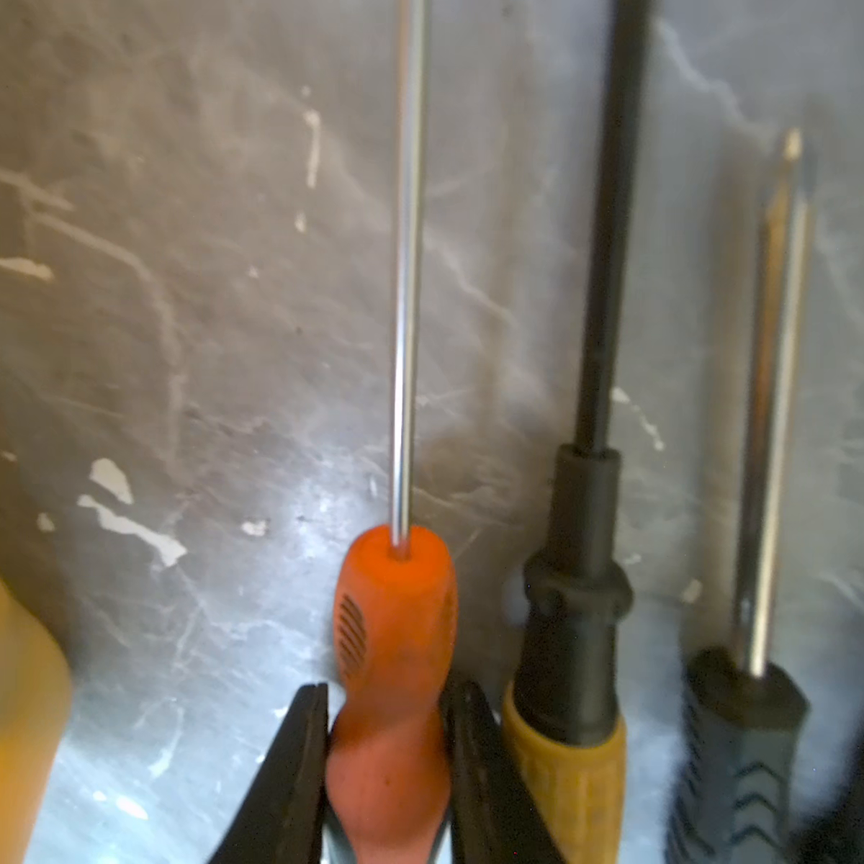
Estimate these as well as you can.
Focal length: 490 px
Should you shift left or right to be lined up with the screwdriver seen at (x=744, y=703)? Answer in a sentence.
With the gripper as reference, the screwdriver seen at (x=744, y=703) sits to the right.
